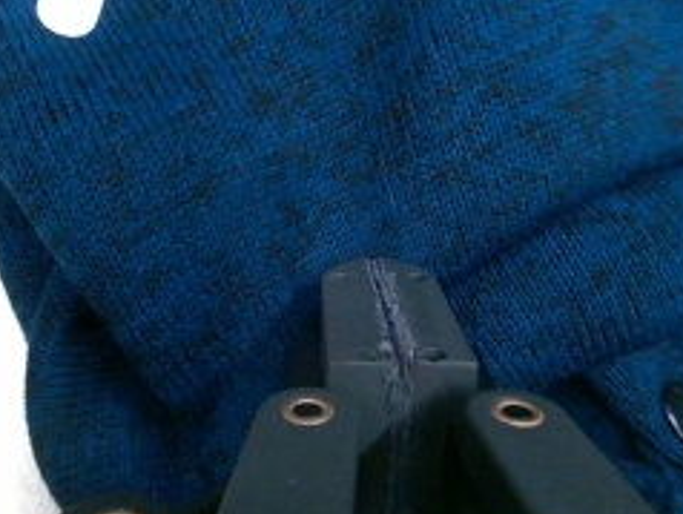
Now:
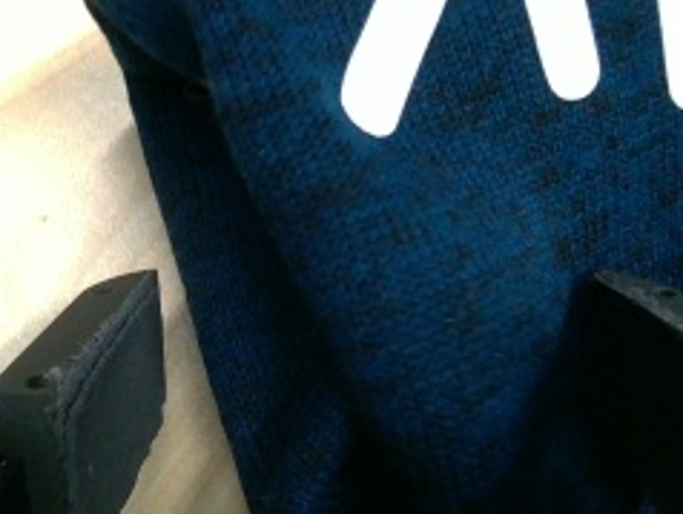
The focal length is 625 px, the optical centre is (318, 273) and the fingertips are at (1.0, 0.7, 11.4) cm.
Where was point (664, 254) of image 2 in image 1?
[376, 105]
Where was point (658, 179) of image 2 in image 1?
[355, 39]
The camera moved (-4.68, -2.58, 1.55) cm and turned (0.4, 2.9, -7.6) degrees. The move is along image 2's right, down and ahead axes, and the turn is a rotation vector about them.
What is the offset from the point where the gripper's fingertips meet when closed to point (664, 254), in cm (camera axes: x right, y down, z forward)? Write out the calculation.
In image 1: (376, 105)
Lens distortion: small
With the camera's turn undone = (376, 105) rotated by (-0.4, -2.9, 7.6) degrees = (365, 117)
Shift in x = 365 − 664 = -299 px
Pixels from centre = 365 − 318 = 47 px
Depth = (focal length × move right − pixels from centre × move ahead) / shift = (625 × (-4.68) − 47 × 1.55) / (-299) = (-2925 − 72.85) / (-299) = -2997.85 / (-299) = 10.0 cm
Right of the camera = (x − centre x) × depth / focal length = (664 − 318) × 10.0 / 625 = 5.5 cm
Down from the camera = (y − centre y) × depth / focal length = (254 − 273) × 10.0 / 625 = -0.3 cm
Offset = (right, down, depth) − fingertips = (5.5, -0.3, 10.0) − (1.0, 0.7, 11.4) = (4.5, -1.0, -1.4) cm
Between the fingers? maybe
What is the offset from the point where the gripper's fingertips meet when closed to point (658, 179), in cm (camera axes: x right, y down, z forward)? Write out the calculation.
In image 1: (355, 39)
Lens distortion: small
With the camera's turn undone = (355, 39) rotated by (-0.4, -2.9, 7.6) degrees = (354, 49)
Shift in x = 354 − 658 = -304 px
Pixels from centre = 354 − 318 = 36 px
Depth = (focal length × move right − pixels from centre × move ahead) / shift = (625 × (-4.68) − 36 × 1.55) / (-304) = (-2925 − 55.8) / (-304) = -2980.8 / (-304) = 9.8 cm
Right of the camera = (x − centre x) × depth / focal length = (658 − 318) × 9.8 / 625 = 5.3 cm
Down from the camera = (y − centre y) × depth / focal length = (179 − 273) × 9.8 / 625 = -1.5 cm
Offset = (right, down, depth) − fingertips = (5.3, -1.5, 9.8) − (1.0, 0.7, 11.4) = (4.3, -2.2, -1.6) cm
Between the fingers? no
